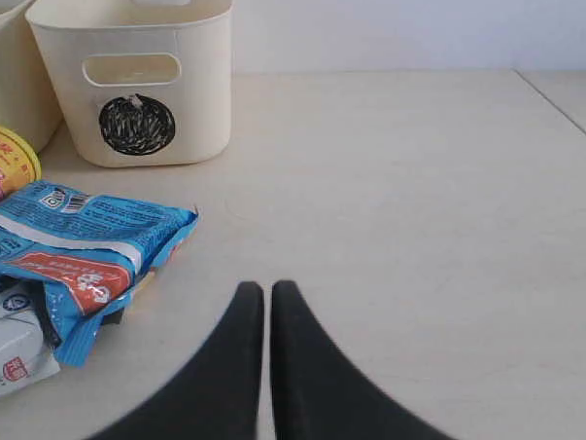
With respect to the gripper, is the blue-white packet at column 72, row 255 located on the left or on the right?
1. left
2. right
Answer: 1. left
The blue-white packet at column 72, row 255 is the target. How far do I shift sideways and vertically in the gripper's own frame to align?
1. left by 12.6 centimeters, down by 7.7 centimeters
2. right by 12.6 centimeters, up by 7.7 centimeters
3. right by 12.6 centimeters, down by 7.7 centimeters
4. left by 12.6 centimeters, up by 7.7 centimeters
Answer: 1. left by 12.6 centimeters, down by 7.7 centimeters
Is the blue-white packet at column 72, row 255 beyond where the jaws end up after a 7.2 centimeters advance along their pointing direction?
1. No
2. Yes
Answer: 2. Yes
